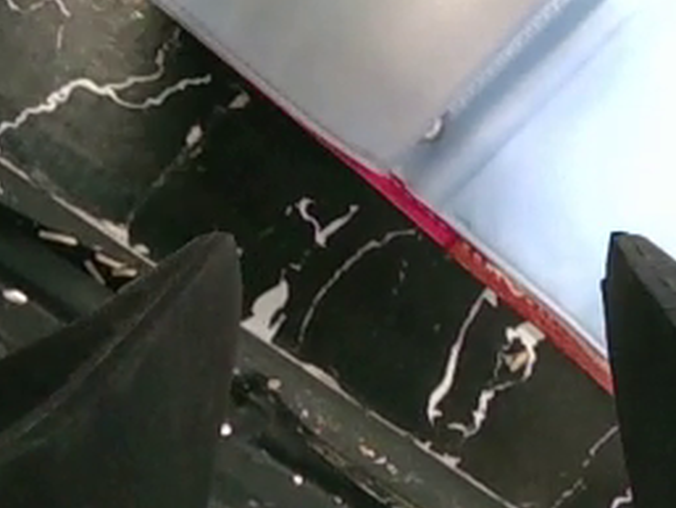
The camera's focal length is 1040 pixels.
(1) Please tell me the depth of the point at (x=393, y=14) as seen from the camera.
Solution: It's about 17.4 centimetres away.
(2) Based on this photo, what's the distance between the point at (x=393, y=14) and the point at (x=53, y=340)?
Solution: It's about 9.1 centimetres.
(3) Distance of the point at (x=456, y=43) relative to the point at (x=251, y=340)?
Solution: Just about 7.7 centimetres.
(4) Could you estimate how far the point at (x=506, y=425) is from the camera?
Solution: Estimated at 22.7 centimetres.
